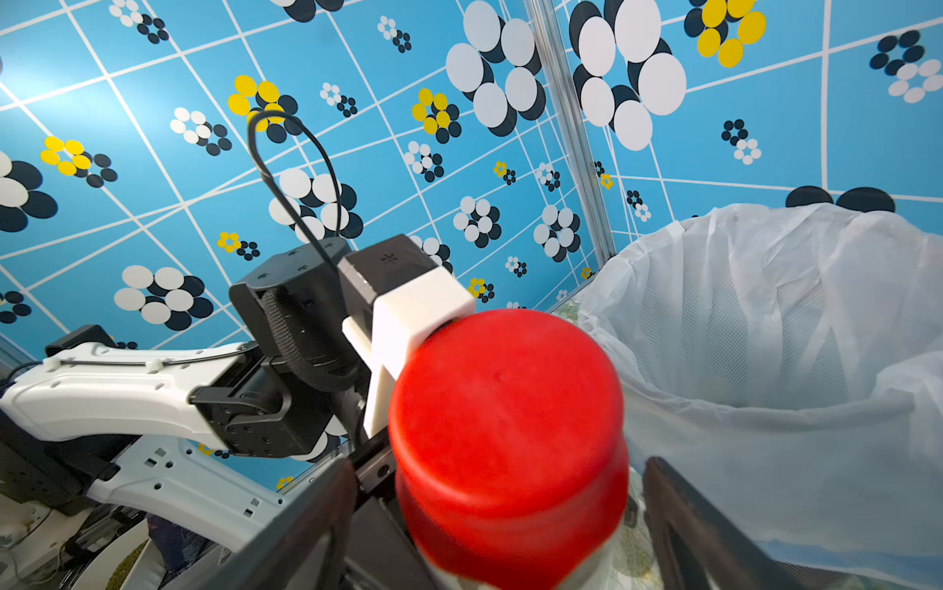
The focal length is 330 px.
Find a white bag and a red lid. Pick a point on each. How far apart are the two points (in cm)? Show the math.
White bag: pixel (764, 320), depth ≈ 34.7 cm
Red lid: pixel (548, 457), depth ≈ 7.5 cm
Difference in the image plane ≈ 27.6 cm
Depth difference = 34.7 - 7.5 = 27.2 cm
Straight-line distance = √(difference in the image plane² + depth difference²) = √(27.6² + 27.2²) = 38.8 cm
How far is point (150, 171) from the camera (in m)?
0.482
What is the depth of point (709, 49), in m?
0.479
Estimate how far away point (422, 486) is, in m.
0.075
